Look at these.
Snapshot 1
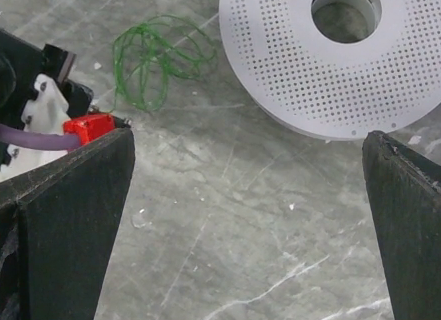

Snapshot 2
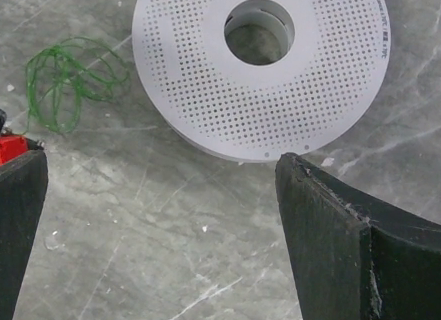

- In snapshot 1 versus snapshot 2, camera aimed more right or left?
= left
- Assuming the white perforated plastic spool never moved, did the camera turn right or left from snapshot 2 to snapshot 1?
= left
